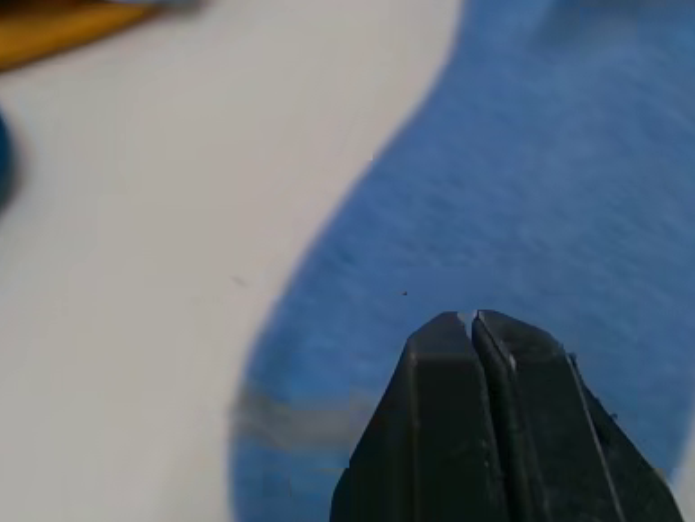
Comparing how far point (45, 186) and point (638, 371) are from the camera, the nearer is point (638, 371).
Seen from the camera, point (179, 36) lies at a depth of 22.4 cm.
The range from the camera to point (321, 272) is 14.6 cm.
